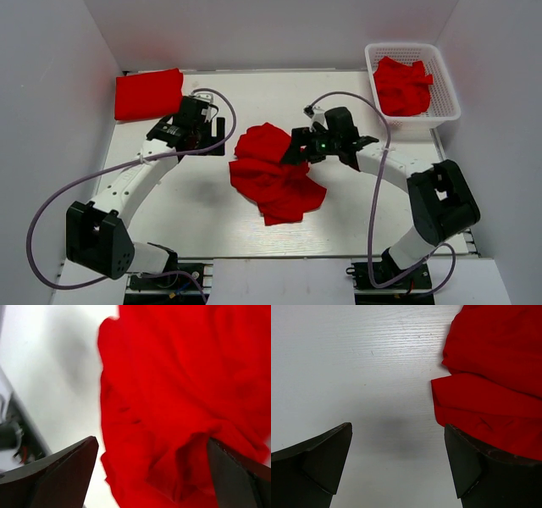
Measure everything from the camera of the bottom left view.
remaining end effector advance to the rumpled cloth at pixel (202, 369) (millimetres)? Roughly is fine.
84 millimetres

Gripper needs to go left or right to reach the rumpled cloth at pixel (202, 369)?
right

